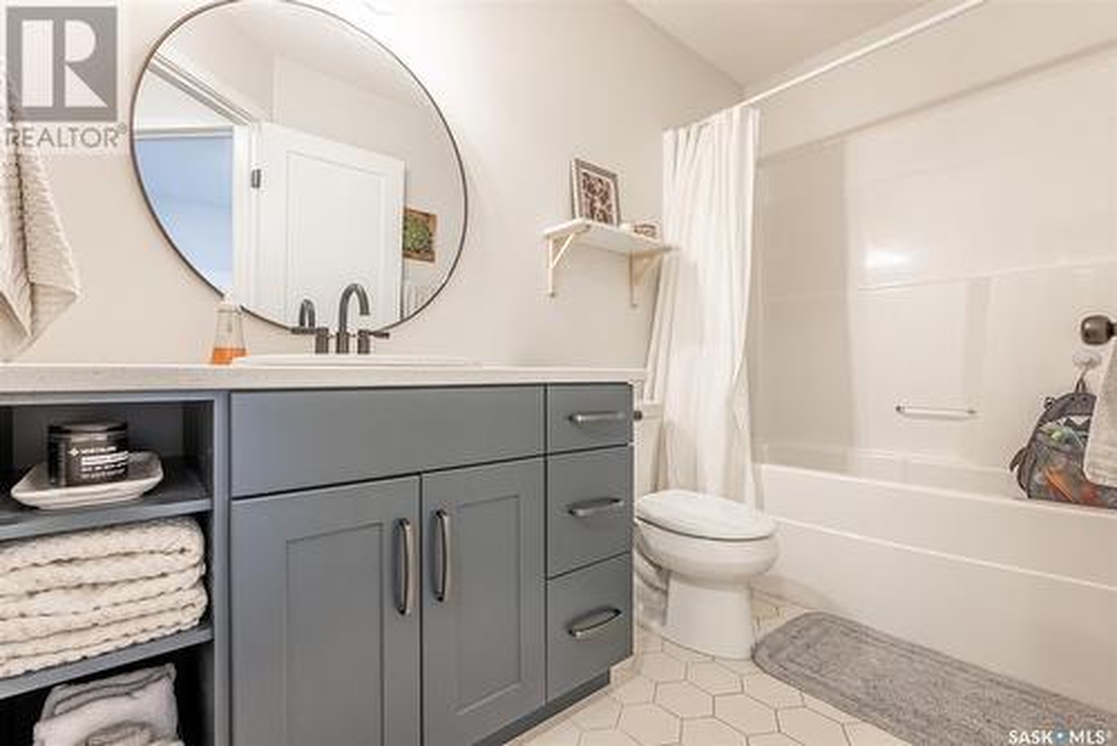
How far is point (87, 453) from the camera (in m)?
0.71
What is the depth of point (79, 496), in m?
0.69
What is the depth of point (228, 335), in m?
1.11
